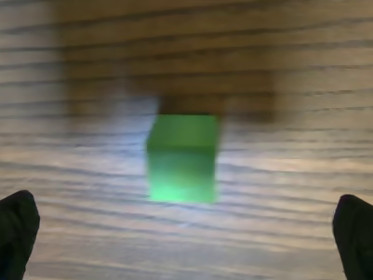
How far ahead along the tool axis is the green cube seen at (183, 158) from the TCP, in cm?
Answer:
roughly 1.8 cm
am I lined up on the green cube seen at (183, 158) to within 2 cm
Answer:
yes
